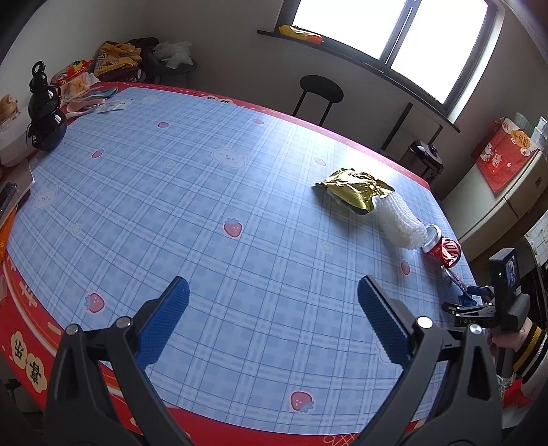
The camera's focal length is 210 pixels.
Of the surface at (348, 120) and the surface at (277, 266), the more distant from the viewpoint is the surface at (348, 120).
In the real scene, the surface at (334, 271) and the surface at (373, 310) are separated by 19.3 cm, point to point.
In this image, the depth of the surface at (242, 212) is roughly 29.6 cm.
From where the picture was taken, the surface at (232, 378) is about 16.6 cm away.
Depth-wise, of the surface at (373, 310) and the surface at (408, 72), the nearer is the surface at (373, 310).
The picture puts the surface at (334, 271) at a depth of 27.5 cm.
